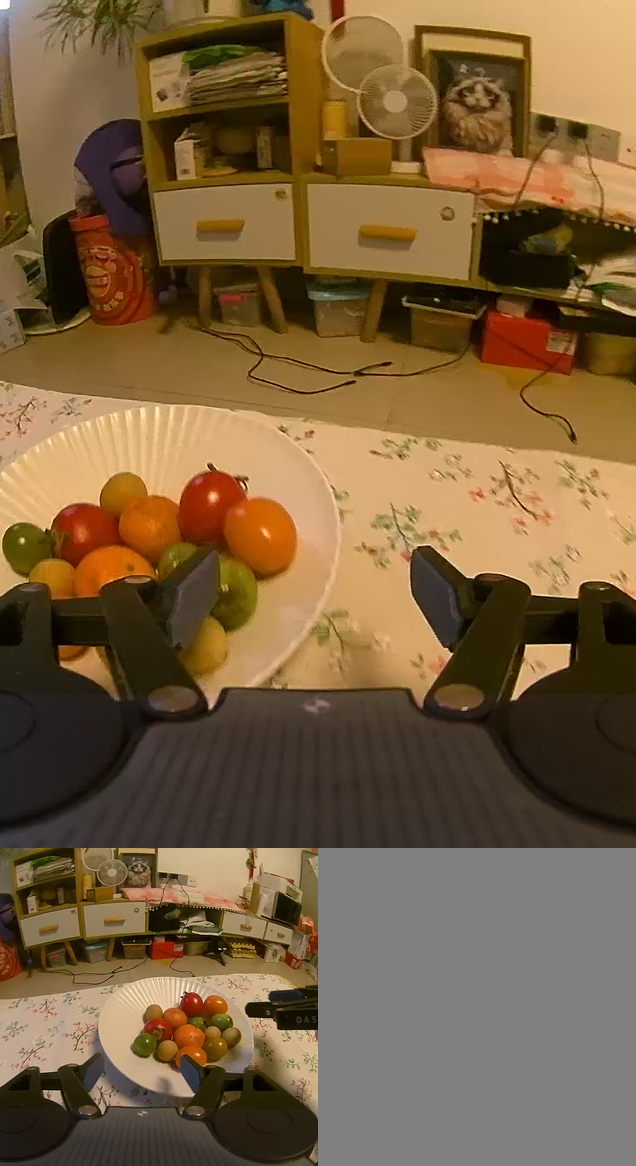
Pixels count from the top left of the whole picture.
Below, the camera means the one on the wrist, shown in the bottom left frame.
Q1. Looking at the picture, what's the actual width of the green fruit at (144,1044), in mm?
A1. I'd say 28 mm.

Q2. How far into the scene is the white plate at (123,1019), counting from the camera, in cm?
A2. Approximately 25.4 cm.

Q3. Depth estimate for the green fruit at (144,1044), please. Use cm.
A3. It's about 20.9 cm away.

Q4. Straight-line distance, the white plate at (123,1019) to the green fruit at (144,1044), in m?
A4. About 0.061 m apart.

